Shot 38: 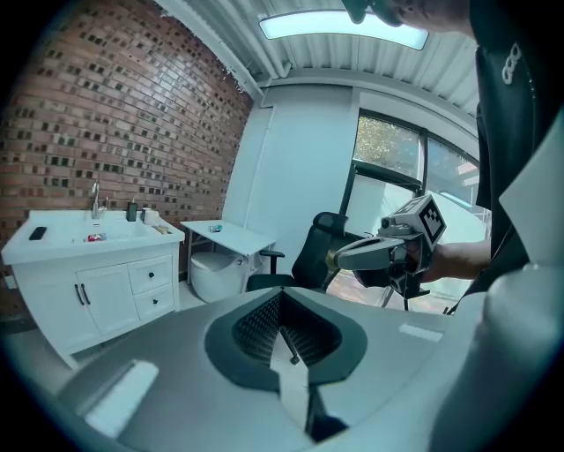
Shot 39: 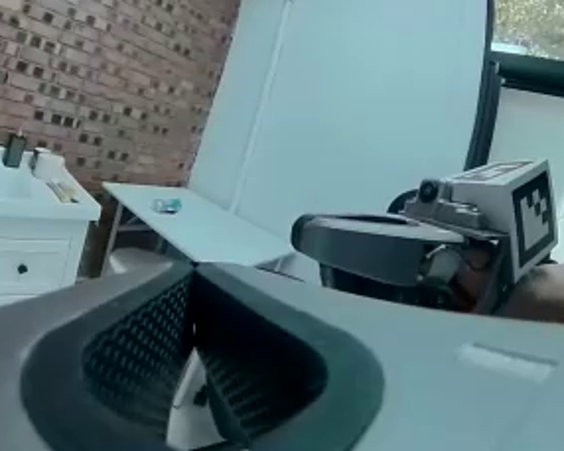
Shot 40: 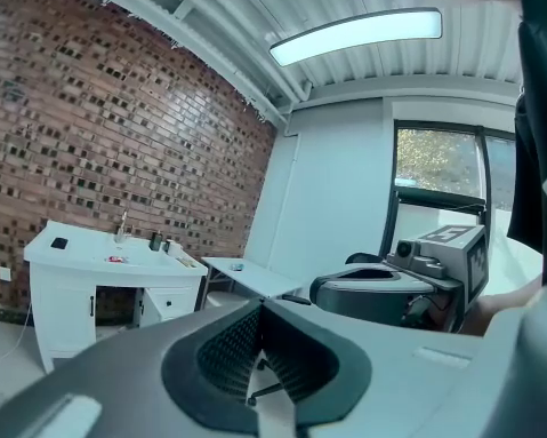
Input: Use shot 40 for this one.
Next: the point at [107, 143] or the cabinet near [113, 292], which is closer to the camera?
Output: the point at [107, 143]
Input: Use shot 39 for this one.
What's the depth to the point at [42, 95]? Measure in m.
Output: It's 0.88 m away.
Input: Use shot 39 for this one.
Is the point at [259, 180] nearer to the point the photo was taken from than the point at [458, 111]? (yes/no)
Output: no
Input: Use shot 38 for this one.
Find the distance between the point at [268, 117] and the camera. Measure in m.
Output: It's 1.43 m away.
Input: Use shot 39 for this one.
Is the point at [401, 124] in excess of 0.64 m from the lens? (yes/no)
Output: yes
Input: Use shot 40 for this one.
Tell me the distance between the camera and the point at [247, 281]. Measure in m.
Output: Depth: 1.23 m.
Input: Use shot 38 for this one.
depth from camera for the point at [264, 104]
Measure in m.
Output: Estimated at 1.43 m.
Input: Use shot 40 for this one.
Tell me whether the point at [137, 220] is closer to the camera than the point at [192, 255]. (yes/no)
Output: yes
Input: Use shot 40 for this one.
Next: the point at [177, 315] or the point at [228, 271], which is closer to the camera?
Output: The closer one is the point at [177, 315].
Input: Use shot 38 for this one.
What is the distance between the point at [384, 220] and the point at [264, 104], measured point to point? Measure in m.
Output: 2.05 m
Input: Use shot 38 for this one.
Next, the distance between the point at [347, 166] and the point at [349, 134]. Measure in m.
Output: Straight line: 0.37 m.
